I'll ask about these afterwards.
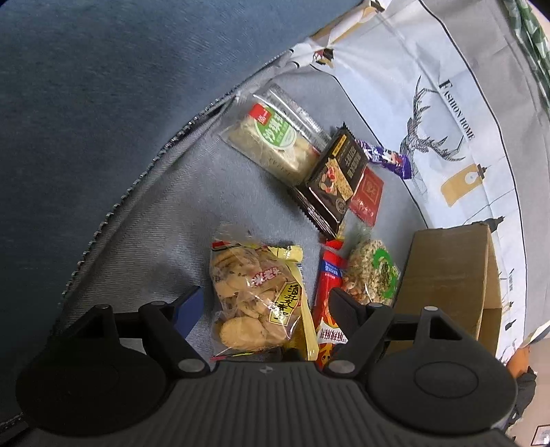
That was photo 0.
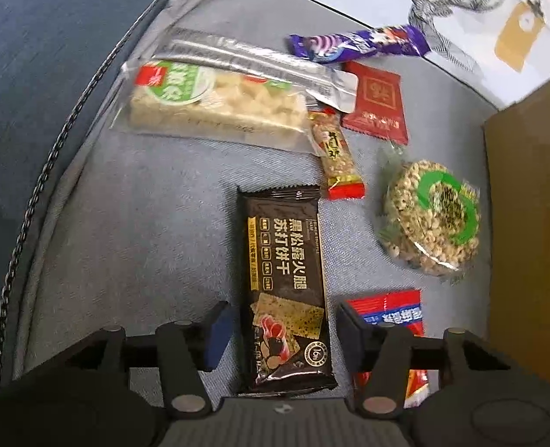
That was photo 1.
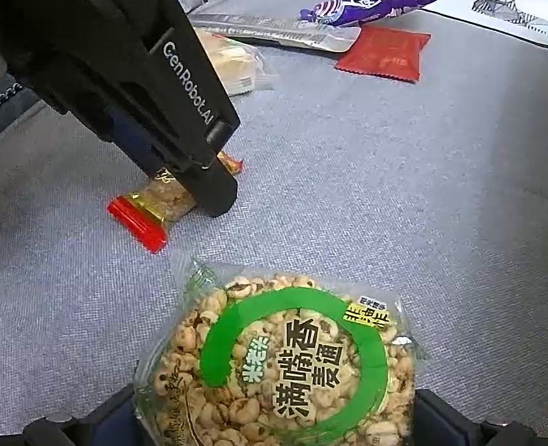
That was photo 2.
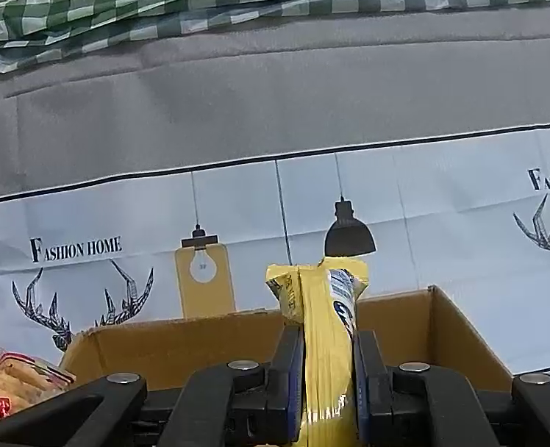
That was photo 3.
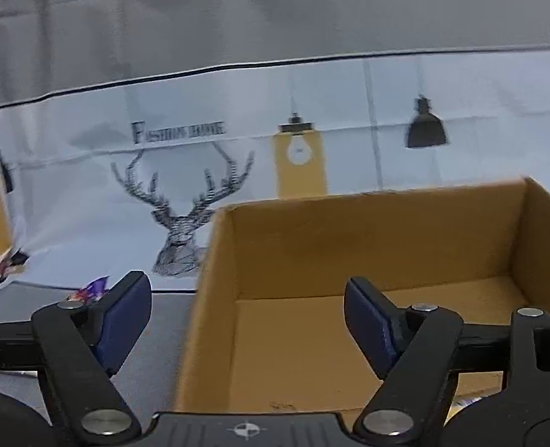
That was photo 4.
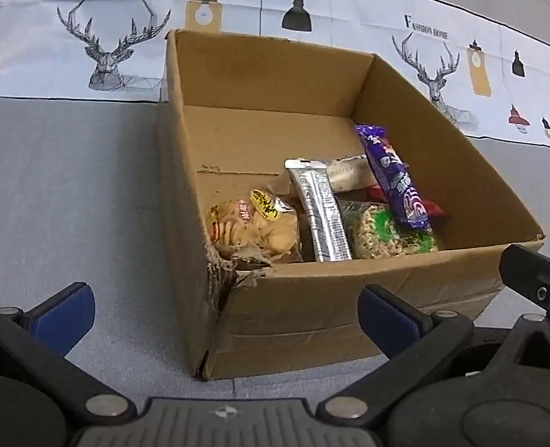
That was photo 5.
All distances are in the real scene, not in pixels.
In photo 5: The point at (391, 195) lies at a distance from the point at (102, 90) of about 42.6 centimetres.
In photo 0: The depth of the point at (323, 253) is 24.4 centimetres.
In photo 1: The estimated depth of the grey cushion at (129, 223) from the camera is 16.4 centimetres.
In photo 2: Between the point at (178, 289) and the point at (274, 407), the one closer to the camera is the point at (274, 407).
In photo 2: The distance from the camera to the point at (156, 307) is 19.5 centimetres.
